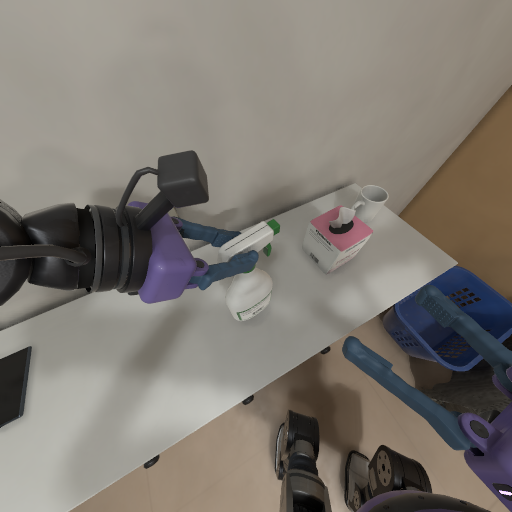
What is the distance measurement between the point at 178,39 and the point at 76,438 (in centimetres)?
72.0

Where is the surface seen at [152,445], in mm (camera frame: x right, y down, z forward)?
(-199, 365, 355)

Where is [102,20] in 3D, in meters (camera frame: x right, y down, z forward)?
(-0.187, -0.287, 0.225)

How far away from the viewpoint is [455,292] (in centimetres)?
126.2

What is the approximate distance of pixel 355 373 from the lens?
1069 millimetres

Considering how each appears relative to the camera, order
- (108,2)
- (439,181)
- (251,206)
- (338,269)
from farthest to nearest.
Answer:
(439,181) > (251,206) > (338,269) > (108,2)

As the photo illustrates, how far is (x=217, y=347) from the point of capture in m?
0.441

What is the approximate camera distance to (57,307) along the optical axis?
1.669 feet

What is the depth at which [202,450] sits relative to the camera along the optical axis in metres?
0.923

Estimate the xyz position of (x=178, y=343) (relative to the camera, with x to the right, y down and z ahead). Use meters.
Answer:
(-0.189, 0.213, 0.449)

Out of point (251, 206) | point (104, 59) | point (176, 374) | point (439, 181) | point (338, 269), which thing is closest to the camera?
point (104, 59)

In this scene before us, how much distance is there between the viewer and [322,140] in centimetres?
52.1

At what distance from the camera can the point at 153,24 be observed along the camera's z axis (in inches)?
9.62

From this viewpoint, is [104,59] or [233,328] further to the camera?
[233,328]

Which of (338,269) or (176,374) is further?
(338,269)

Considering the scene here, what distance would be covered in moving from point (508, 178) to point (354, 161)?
2.799ft

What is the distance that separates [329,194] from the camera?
2.320 feet

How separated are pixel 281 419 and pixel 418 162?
1472 millimetres

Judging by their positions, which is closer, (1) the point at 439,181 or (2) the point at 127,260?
(2) the point at 127,260

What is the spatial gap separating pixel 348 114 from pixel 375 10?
0.562ft

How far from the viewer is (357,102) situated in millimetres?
480

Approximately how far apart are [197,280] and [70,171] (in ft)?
1.144

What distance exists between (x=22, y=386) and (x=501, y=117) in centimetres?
187.3
